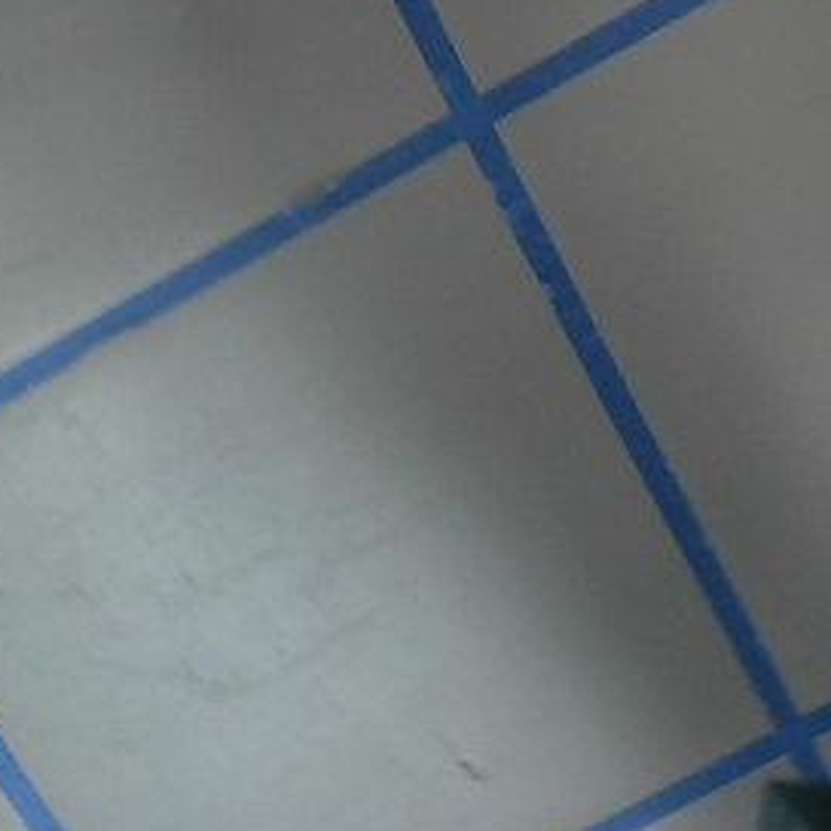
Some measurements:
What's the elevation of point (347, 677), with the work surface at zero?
0.0 cm

